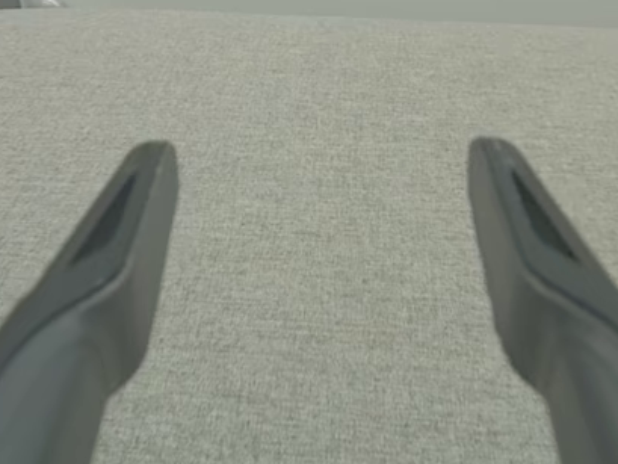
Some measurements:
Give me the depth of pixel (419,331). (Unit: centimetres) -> Somewhere near 24.0cm.
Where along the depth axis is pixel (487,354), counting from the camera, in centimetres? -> Around 23.4cm.
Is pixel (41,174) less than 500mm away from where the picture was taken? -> Yes.
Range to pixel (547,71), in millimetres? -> The camera is 360mm from pixel (547,71).
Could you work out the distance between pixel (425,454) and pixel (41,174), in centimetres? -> approx 18.6cm
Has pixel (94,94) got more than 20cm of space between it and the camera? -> Yes.
